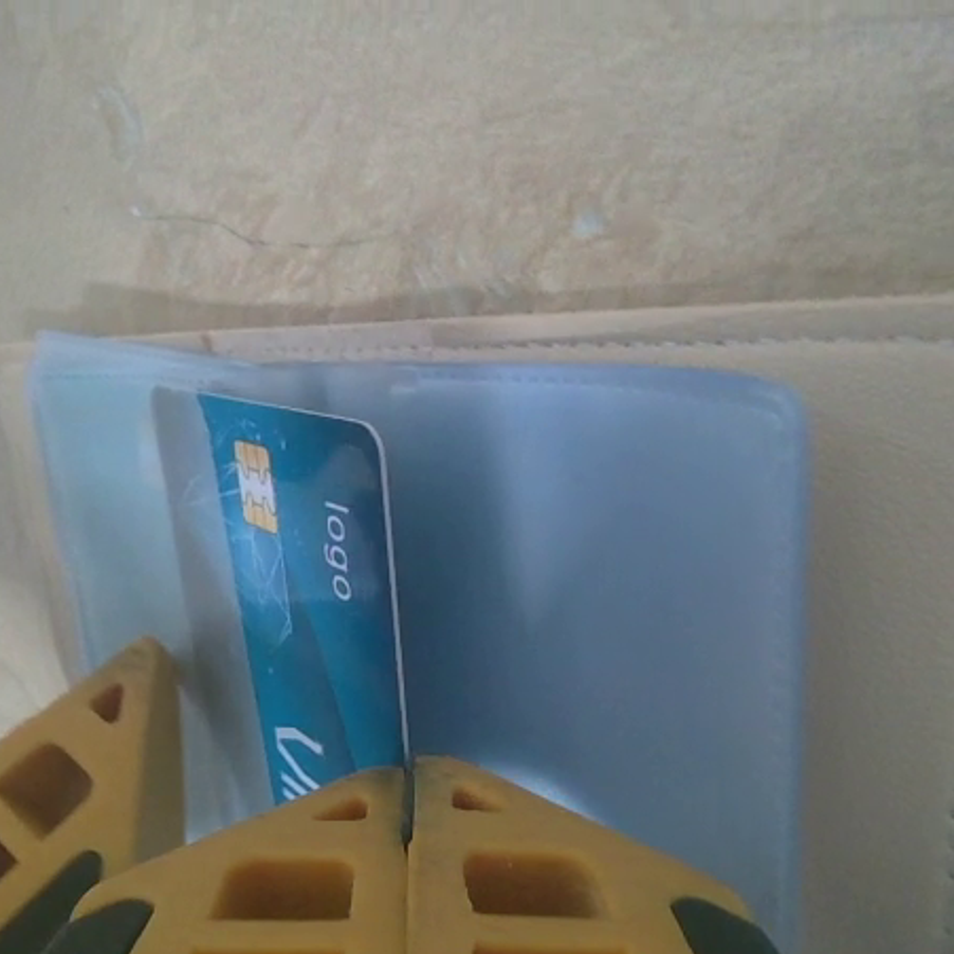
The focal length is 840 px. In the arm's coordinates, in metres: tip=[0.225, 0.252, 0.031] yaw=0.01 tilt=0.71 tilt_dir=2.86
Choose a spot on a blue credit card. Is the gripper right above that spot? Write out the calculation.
Blue credit card: at (288, 603)
Spot straight below the gripper: (490, 746)
Offset right in the picture ~ -0.024 m
Offset up in the picture ~ 0.016 m
Picture right, in the arm's axes = (cos(yaw), sin(yaw)) = (cos(0.01), sin(0.01)) = (1.000, 0.010)
Picture up, in the arm's axes = (-sin(yaw), cos(yaw)) = (-0.010, 1.000)
Move = offset right * picture right + offset up * picture up = -0.024 * (1.000, 0.010) + 0.016 * (-0.010, 1.000) = (-0.024, 0.016) m
Goal = tip + move = (0.225, 0.252) + (-0.024, 0.016) = (0.201, 0.268) m
Distance to move = sqrt((-0.024)**2 + 0.016**2) = 0.029 m
Lined up (within 0.02 m)? 0.029 >= 0.02, so no
